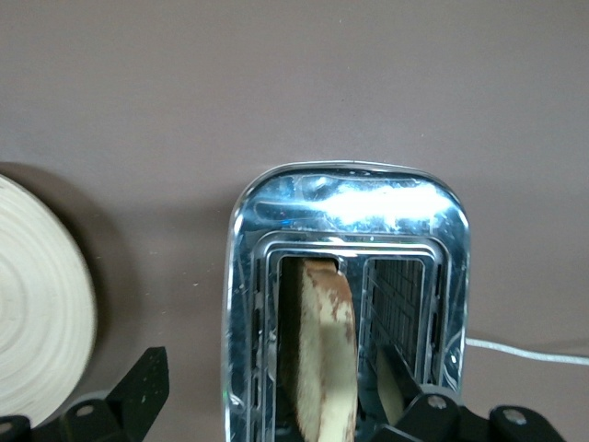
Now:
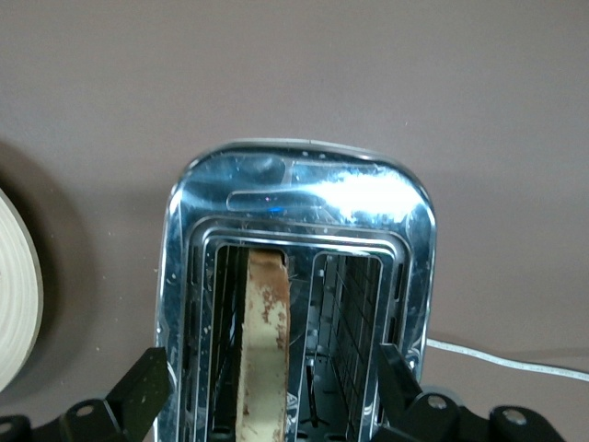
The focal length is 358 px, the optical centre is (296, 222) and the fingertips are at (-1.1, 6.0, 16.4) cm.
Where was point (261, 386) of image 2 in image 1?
[336, 375]
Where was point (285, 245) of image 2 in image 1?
[337, 253]
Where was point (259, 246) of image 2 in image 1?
[315, 255]
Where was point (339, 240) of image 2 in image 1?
[384, 247]
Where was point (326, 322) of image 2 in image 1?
[363, 323]
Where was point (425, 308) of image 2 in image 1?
[463, 305]
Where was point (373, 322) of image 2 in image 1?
[418, 318]
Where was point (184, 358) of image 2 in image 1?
[252, 360]
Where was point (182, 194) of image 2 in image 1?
[246, 214]
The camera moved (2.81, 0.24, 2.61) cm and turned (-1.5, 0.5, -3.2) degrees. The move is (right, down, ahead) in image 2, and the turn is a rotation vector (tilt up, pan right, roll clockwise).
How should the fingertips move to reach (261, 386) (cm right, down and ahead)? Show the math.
In image 1: (336, 375)
Lens distortion: small
Corrected for the turn = (336, 375) rotated by (1.5, -0.5, 3.2) degrees = (324, 366)
Shift in x = 324 - 261 = 63 px
Pixels from centre = 324 - 296 = 28 px
Depth = (focal length × move right - pixels from centre × move ahead) / shift = (358 × 2.81 - 28 × 2.61) / 63 = (1005.98 - 73.08) / 63 = 932.9 / 63 = 14.8 cm
Right of the camera = (x - centre x) × depth / focal length = (261 - 296) × 14.8 / 358 = -1.4 cm
Down from the camera = (y - centre y) × depth / focal length = (386 - 222) × 14.8 / 358 = 6.8 cm
From the fingertips = (right, down, depth) - fingertips = (-1.4, 6.8, 14.8) - (-1.1, 6.0, 16.4) = (-0.3, 0.8, -1.6) cm
Is that point where the fingertips would close? yes
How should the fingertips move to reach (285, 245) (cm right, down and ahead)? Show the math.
In image 1: (337, 253)
Lens distortion: small
Corrected for the turn = (337, 253) rotated by (1.5, -0.5, 3.2) degrees = (332, 246)
Shift in x = 332 - 285 = 47 px
Pixels from centre = 332 - 296 = 36 px
Depth = (focal length × move right - pixels from centre × move ahead) / shift = (358 × 2.81 - 36 × 2.61) / 47 = (1005.98 - 93.96) / 47 = 912.02 / 47 = 19.4 cm
Right of the camera = (x - centre x) × depth / focal length = (285 - 296) × 19.4 / 358 = -0.6 cm
Down from the camera = (y - centre y) × depth / focal length = (245 - 222) × 19.4 / 358 = 1.2 cm
From the fingertips = (right, down, depth) - fingertips = (-0.6, 1.2, 19.4) - (-1.1, 6.0, 16.4) = (0.5, -4.8, 3.0) cm
Is that point where the fingertips would close? no
